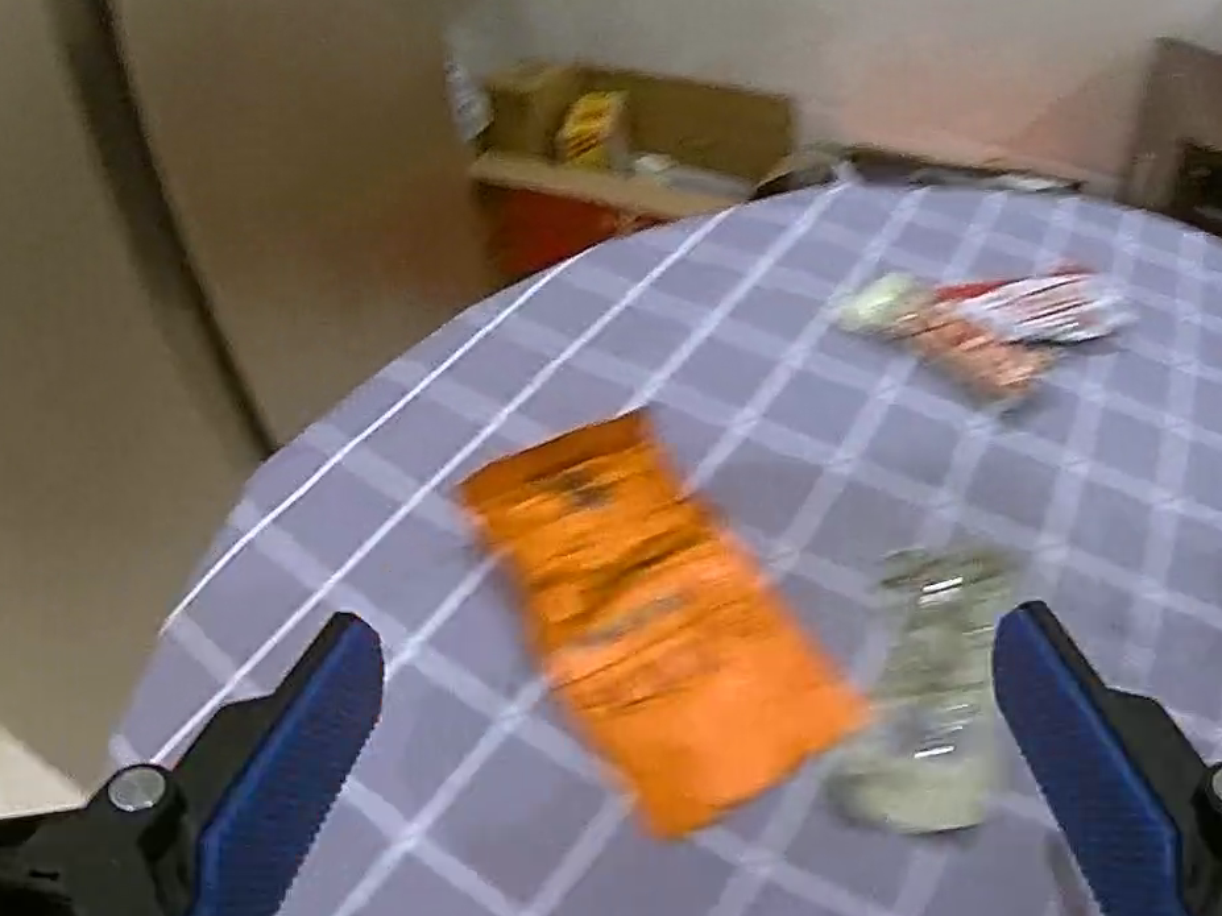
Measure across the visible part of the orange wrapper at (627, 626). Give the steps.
Physical size ≈ 5.9 cm
Edges: (548, 680), (743, 548)
Size in the image = sqrt((743 - 548)^2 + (680 - 548)^2) = 235 px
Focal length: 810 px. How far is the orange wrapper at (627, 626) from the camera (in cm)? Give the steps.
Depth = focal length * physical size / size in the image = 810 * 5.9 / 235 = 20.3 cm
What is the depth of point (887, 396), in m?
0.258
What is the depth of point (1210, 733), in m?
0.163
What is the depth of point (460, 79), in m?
1.252
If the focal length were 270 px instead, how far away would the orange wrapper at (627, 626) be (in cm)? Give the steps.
Depth = focal length * physical size / size in the image = 270 * 5.9 / 235 = 6.8 cm
